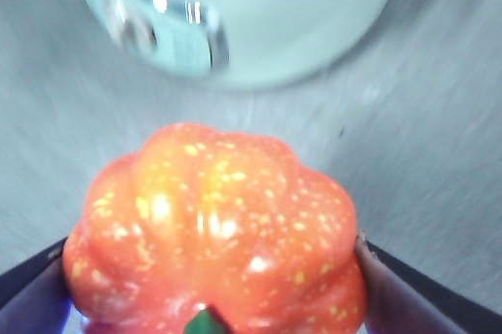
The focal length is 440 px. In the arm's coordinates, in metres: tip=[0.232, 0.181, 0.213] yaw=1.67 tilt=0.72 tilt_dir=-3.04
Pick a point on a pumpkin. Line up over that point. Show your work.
Pumpkin: pixel (212, 264)
Spot straight below the gripper: (215, 249)
Gap right in the image ~ -0.001 m
Gap up in the image ~ -0.009 m
Image right, in the arm's axes = (cos(yaw), sin(yaw)) = (cos(1.67), sin(1.67)) = (-0.099, 0.995)
Image up, in the arm's axes = (-sin(yaw), cos(yaw)) = (-0.995, -0.099)
Move = gap right * image right + gap up * image up = -0.001 * (-0.099, 0.995) + (-0.009) * (-0.995, -0.099) = (0.009, 0.000) m
Target = tip + move = (0.232, 0.181) + (0.009, 0.000) = (0.241, 0.181) m
Distance to move = sqrt(0.009**2 + 0.000**2) = 0.009 m
Lined up to begin with (within 0.02 m)? 0.009 < 0.02, so yes
